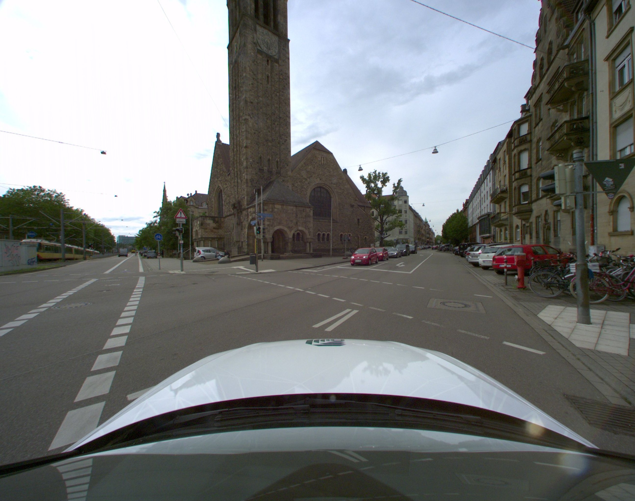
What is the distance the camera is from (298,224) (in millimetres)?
30473

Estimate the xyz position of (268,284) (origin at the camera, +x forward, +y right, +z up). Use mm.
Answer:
(10186, -2289, -1511)

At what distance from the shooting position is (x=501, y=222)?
108 feet

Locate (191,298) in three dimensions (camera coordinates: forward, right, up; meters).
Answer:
(7.32, -4.02, -1.51)

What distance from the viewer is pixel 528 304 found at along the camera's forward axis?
5.88 meters

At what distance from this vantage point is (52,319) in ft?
17.1

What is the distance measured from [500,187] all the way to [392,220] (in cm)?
3805

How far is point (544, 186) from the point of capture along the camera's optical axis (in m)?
4.73

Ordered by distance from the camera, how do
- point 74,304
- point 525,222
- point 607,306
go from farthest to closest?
1. point 525,222
2. point 74,304
3. point 607,306

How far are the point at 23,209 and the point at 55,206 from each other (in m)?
6.61

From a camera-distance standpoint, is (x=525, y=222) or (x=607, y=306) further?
(x=525, y=222)

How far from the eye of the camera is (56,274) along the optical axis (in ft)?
51.4

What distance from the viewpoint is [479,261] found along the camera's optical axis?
14.6m

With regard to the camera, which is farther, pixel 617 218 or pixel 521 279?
pixel 617 218

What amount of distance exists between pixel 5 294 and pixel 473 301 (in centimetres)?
1542

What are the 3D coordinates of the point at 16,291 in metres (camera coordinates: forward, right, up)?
(9.10, -11.70, -1.61)

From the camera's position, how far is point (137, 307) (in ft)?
20.5

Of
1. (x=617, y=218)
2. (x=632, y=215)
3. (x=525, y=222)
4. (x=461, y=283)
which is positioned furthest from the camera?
(x=525, y=222)

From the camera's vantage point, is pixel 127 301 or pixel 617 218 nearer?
pixel 127 301

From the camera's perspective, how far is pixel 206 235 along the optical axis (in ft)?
125

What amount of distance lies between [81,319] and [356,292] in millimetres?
6948

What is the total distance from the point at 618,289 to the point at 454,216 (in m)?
80.6

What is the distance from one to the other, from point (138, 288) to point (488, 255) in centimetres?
1790
